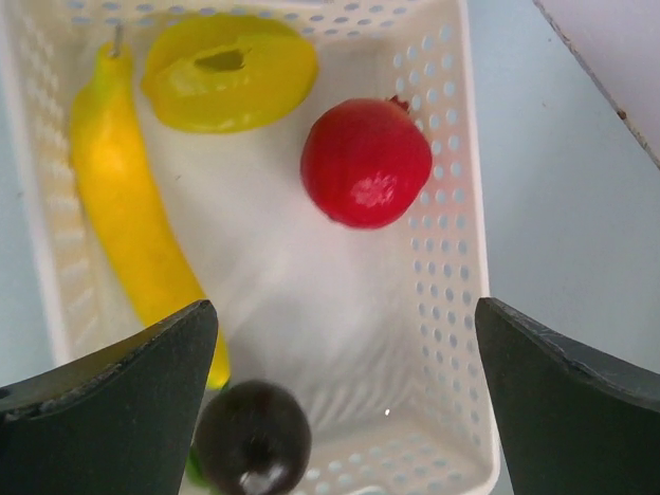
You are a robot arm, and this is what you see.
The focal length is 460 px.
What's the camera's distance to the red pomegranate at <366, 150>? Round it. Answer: Its depth is about 24 centimetres.
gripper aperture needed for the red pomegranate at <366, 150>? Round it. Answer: Just about 7 centimetres.
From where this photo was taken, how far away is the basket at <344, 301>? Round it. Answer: The depth is 31 centimetres.
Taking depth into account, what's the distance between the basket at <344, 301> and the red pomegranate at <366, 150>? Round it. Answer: About 11 centimetres, straight-line.
